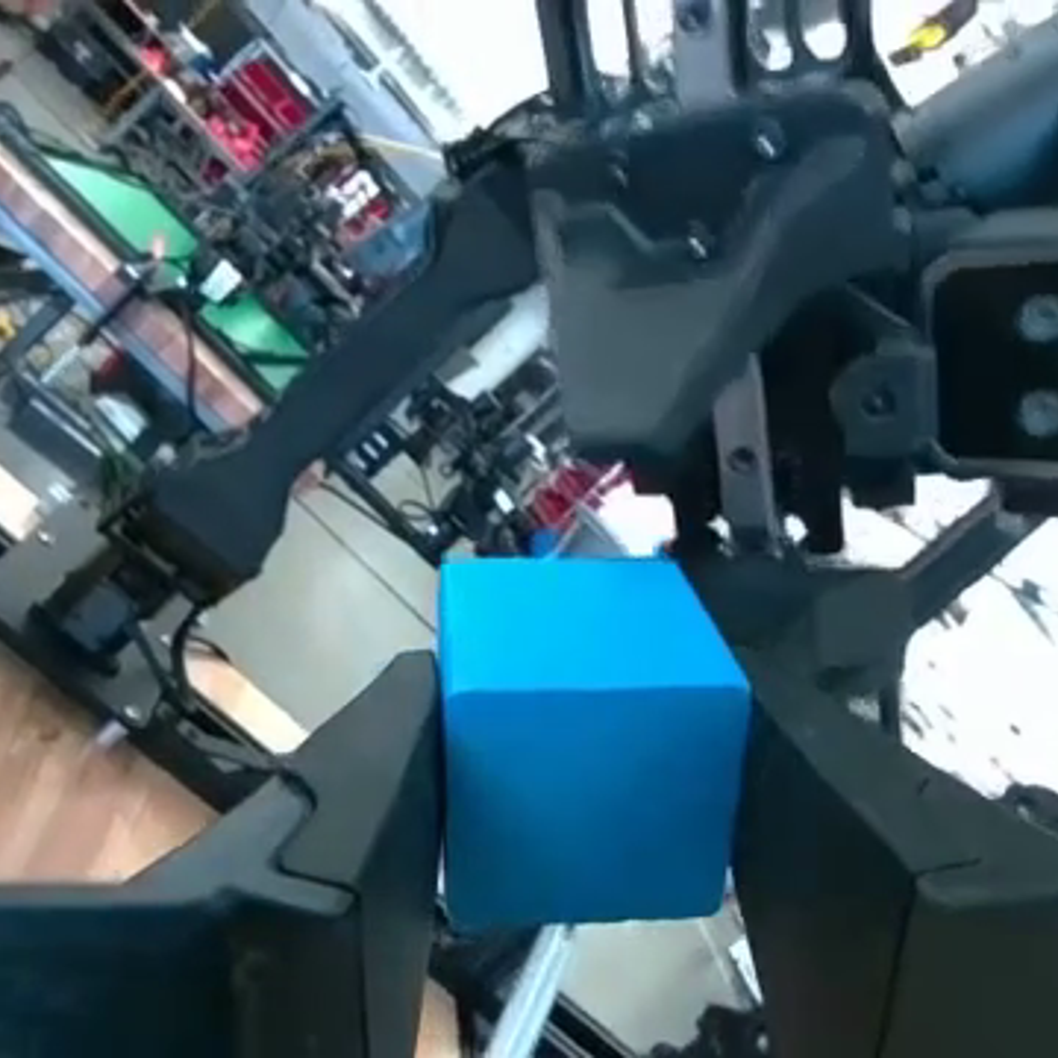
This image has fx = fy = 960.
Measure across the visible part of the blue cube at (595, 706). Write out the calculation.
Actual span ≈ 4.1 cm
Endpoints: (591, 558), (601, 920)
Span in pixels = √((601 - 591)² + (920 - 558)²) = 362 px
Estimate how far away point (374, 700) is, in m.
0.09
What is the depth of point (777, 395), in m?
0.19
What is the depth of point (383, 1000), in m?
0.07
